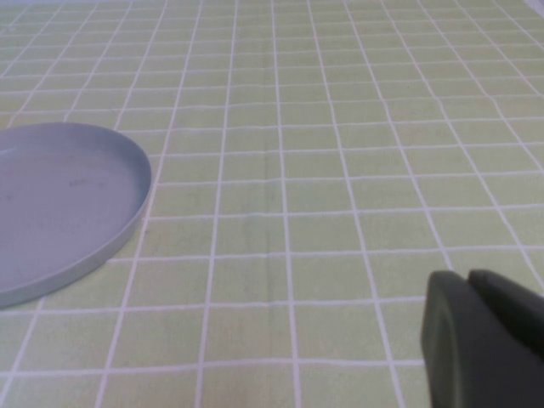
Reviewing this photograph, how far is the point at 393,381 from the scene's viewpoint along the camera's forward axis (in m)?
0.26

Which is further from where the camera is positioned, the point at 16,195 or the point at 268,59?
the point at 268,59

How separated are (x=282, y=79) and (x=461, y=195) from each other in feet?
0.79

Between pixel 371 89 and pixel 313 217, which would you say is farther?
pixel 371 89

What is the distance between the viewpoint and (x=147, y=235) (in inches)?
13.95

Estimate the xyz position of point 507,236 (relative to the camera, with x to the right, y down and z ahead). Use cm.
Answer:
(15.5, 1.4, 34.0)

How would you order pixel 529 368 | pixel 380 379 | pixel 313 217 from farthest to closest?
pixel 313 217 > pixel 380 379 > pixel 529 368

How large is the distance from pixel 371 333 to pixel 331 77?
1.061 ft

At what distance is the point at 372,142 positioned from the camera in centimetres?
43.6

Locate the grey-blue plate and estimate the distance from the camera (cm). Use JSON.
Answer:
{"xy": [59, 205], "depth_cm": 38.2}

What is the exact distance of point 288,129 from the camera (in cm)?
45.7

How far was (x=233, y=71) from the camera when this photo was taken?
0.55 m

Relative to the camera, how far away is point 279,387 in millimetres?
262

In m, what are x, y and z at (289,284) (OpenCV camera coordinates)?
(0.012, 0.042, 0.315)

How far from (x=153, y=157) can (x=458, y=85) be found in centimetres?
30.3

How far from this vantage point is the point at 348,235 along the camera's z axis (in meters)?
0.35

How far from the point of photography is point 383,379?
0.26 m

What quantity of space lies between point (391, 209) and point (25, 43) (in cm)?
51.3
